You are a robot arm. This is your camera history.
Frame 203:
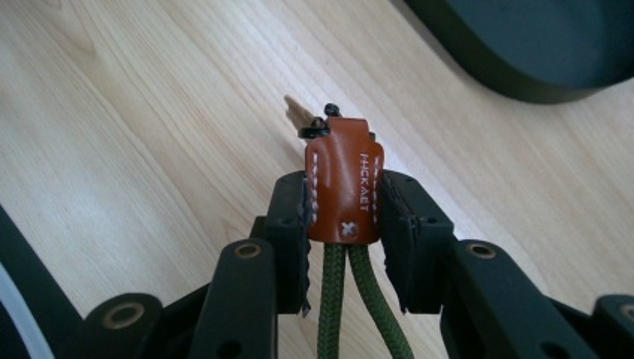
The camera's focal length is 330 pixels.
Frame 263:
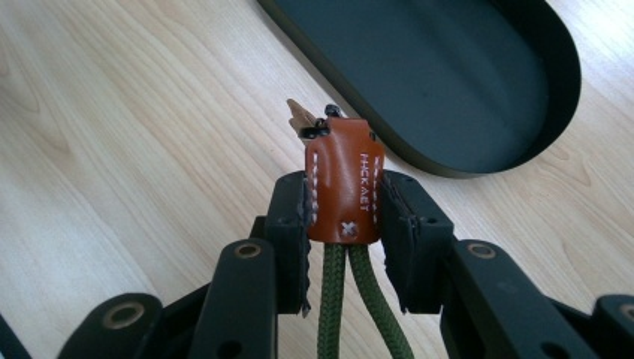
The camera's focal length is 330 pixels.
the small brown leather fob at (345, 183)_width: 2 centimetres
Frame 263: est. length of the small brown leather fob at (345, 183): 4 centimetres
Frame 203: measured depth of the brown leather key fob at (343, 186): 10 centimetres
